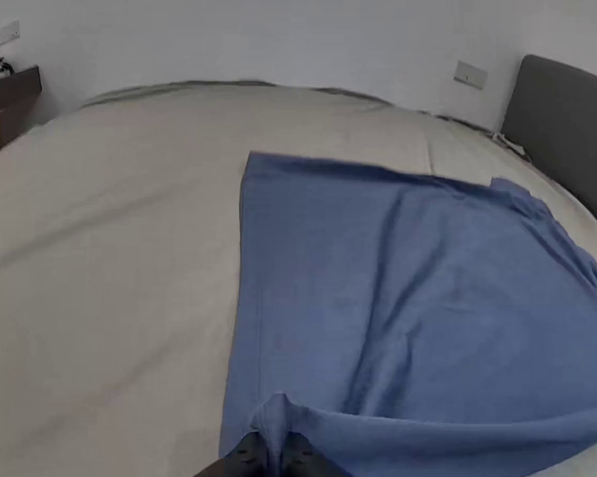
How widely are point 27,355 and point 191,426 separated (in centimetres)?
15.5

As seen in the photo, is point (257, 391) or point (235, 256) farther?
point (235, 256)

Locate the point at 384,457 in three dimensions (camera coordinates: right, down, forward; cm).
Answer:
(4.8, 11.0, 12.4)

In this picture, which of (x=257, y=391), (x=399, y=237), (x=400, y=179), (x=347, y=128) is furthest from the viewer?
(x=347, y=128)

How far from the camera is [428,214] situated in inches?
16.23

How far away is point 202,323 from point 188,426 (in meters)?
0.082

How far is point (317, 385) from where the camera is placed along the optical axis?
18.9cm

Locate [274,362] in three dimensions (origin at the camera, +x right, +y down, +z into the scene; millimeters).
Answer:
(-17, 87, 199)

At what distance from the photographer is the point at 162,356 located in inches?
7.44

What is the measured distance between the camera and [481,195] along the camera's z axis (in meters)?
0.506

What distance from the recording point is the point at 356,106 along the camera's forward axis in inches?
40.48

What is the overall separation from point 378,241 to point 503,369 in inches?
7.27

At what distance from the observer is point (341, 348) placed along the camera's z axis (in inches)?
8.41

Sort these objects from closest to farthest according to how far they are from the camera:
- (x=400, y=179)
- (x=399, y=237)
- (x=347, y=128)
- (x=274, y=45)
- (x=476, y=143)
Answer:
(x=399, y=237) < (x=400, y=179) < (x=347, y=128) < (x=476, y=143) < (x=274, y=45)

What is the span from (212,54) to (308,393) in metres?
1.348

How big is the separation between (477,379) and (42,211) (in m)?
0.548

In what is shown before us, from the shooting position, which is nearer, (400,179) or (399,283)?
(399,283)

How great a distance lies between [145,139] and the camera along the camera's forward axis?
0.556m

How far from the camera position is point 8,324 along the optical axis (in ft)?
0.593

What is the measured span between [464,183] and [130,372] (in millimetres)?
576

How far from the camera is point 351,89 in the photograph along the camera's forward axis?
1255 millimetres

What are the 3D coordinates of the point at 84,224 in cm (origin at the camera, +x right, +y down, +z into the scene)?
(-25.4, -2.9, 30.5)

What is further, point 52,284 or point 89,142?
point 89,142
